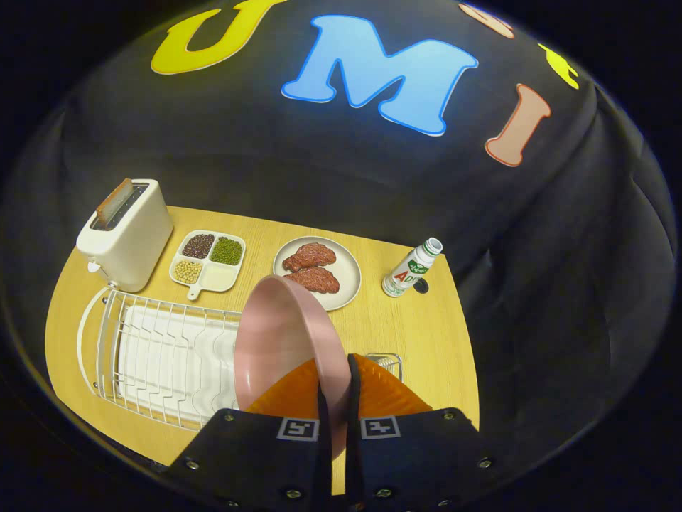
* **range to the white dish rack at (163, 356) (millimeters):** 292
* **range to the pink plate at (279, 340) (millimeters):** 217
* **range to the wooden counter at (424, 334) (millimeters):** 505
* **range to the point at (425, 268) (millimeters):** 456
* **range to the point at (386, 435) (millimeters):** 54
* **range to the point at (347, 281) (millimeters):** 535
